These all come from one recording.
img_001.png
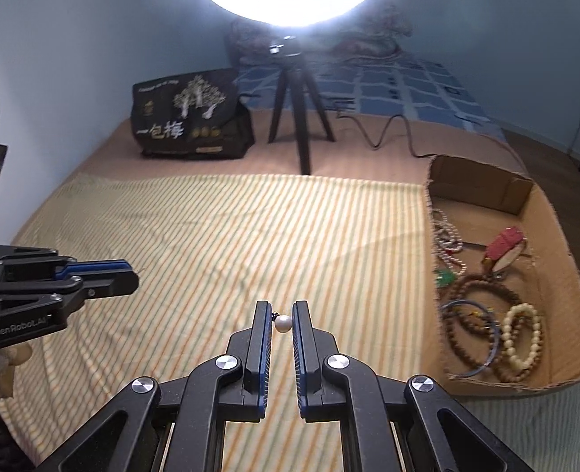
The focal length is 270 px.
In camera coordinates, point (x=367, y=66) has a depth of 91.4 centimetres.
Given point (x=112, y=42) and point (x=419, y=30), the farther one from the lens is point (x=419, y=30).
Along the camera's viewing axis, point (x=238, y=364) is 7.3 centimetres out.
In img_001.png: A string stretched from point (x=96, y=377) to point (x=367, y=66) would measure 120.4 centimetres.
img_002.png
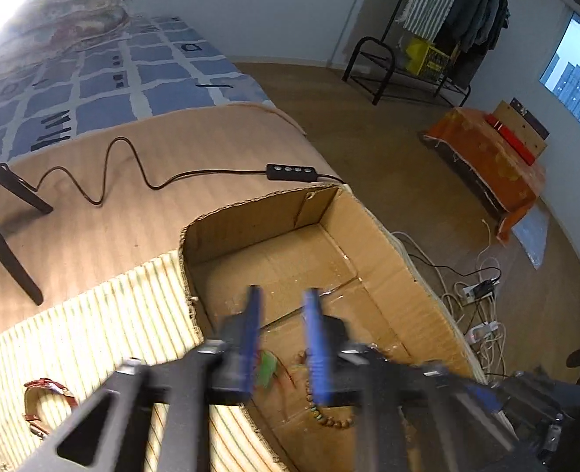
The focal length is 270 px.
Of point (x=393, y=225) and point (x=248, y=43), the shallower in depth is point (x=393, y=225).
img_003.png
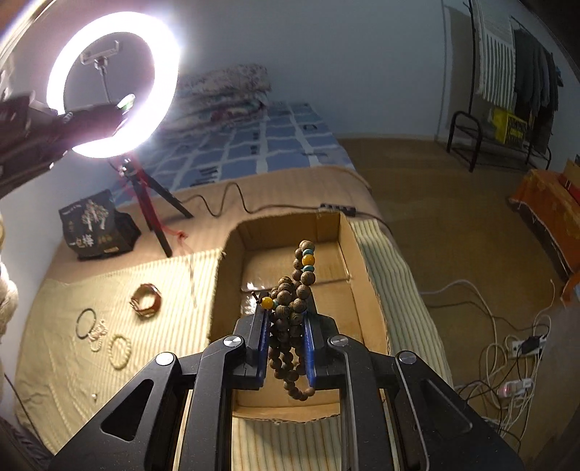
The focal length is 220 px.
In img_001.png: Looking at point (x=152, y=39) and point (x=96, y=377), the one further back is point (x=152, y=39).
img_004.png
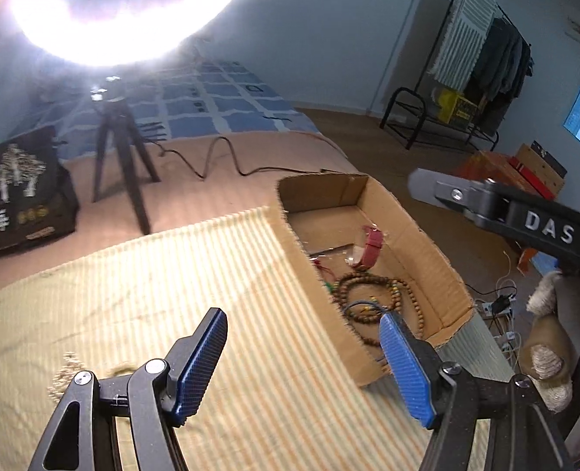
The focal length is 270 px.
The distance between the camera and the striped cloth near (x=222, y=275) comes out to 29.4 centimetres.
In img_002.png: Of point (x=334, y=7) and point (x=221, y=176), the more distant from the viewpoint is point (x=334, y=7).
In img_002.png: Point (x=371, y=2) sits 130.6 centimetres from the camera.
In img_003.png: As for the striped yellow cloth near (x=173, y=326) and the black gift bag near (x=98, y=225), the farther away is the black gift bag.
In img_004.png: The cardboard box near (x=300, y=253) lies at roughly 26.7 centimetres from the camera.
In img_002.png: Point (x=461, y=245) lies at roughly 91.4 centimetres from the camera.
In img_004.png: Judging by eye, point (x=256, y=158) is 48.9 centimetres from the camera.
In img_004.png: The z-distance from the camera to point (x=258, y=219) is 37.0 centimetres.
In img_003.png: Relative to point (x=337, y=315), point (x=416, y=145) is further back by 113.2 centimetres.
